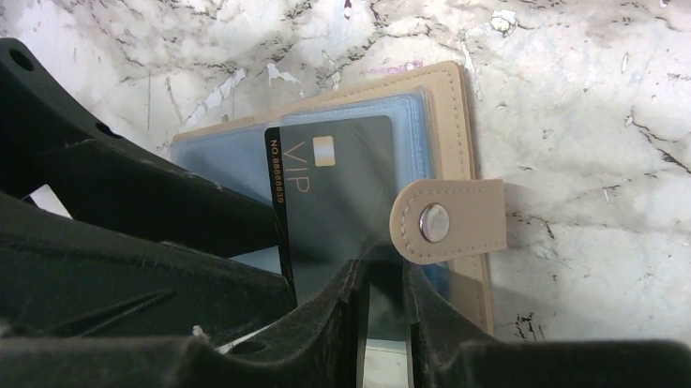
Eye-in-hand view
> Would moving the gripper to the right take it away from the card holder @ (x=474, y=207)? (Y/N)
N
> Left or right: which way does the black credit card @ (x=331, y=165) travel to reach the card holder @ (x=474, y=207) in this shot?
right
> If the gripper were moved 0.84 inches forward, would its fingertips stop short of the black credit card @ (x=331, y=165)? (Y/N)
Y
